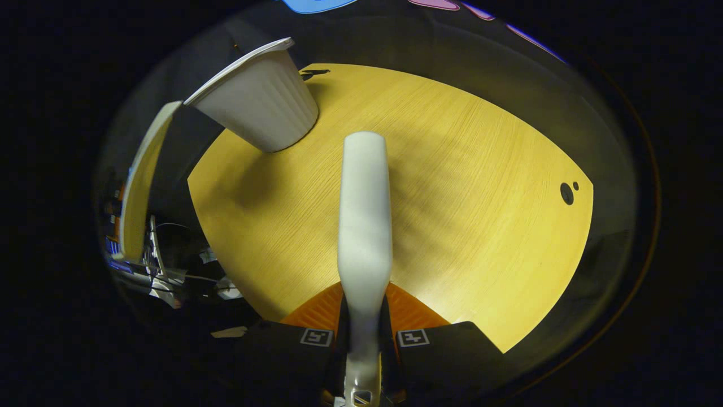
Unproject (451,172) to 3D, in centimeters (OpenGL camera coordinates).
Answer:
(13.1, 5.9, -24.0)

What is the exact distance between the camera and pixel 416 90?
281mm

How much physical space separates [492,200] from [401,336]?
0.25 meters

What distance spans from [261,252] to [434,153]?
0.35m

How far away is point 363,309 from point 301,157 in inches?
11.38

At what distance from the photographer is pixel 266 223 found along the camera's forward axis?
290 millimetres

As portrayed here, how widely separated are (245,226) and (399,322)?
33.7 centimetres

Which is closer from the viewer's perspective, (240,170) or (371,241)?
(371,241)

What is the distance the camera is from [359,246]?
9.6cm

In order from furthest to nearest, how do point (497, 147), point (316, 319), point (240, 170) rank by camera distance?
1. point (240, 170)
2. point (497, 147)
3. point (316, 319)

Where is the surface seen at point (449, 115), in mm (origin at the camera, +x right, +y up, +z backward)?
(155, 189, -257)

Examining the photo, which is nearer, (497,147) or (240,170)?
(497,147)

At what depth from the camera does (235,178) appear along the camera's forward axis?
1.101ft

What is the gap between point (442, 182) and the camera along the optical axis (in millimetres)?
240

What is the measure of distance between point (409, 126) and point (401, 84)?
143 mm

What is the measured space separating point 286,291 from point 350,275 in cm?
23.6

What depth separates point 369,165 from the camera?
4.35 inches

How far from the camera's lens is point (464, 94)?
25.9 cm

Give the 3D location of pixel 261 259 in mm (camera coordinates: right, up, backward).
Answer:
(-184, -106, -280)

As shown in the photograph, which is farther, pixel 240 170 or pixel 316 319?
pixel 240 170

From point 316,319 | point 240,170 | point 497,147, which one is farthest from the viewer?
point 240,170

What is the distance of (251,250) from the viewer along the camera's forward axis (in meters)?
0.29

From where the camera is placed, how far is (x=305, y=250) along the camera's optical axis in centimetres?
26.5
